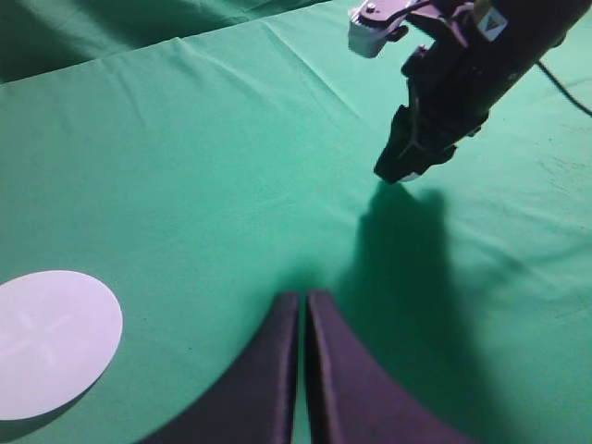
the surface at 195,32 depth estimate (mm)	699
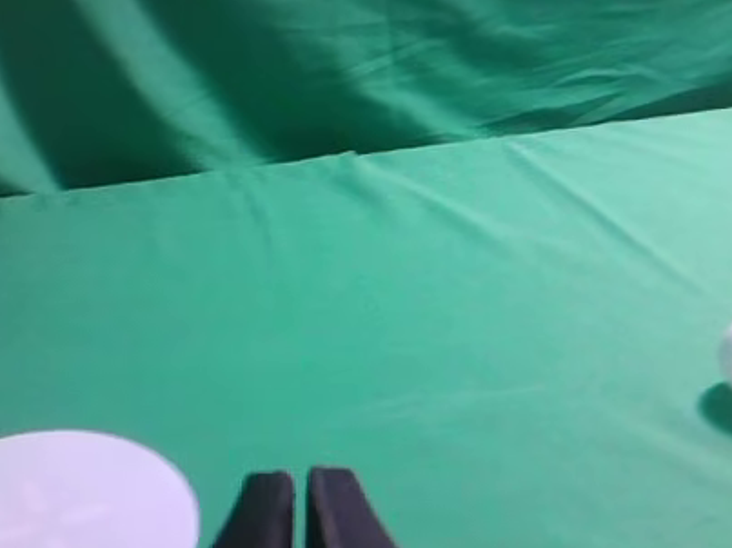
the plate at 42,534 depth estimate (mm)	341
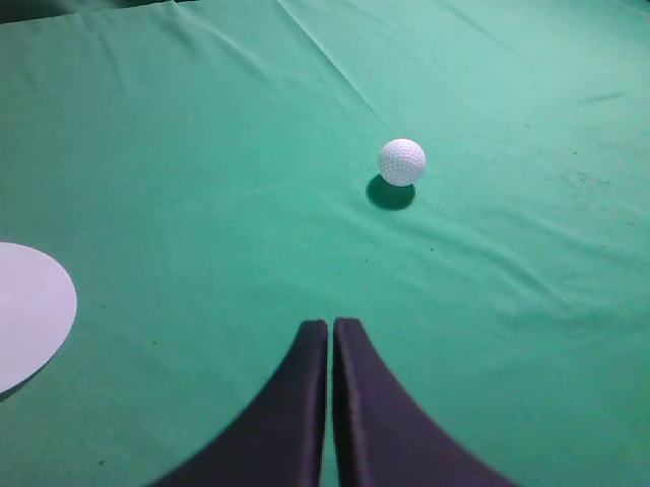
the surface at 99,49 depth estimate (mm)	545
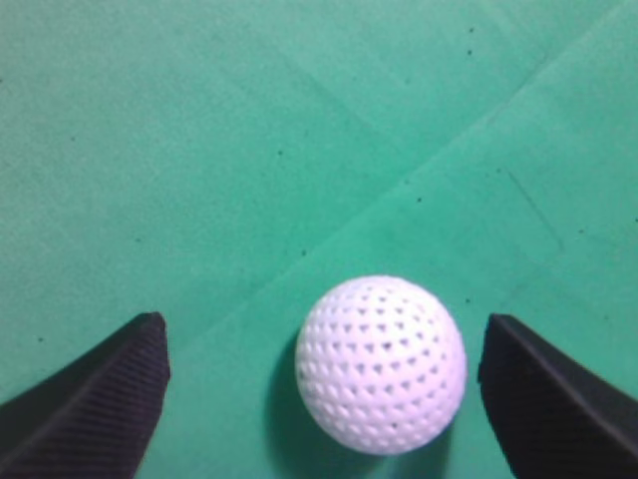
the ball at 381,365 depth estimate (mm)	98
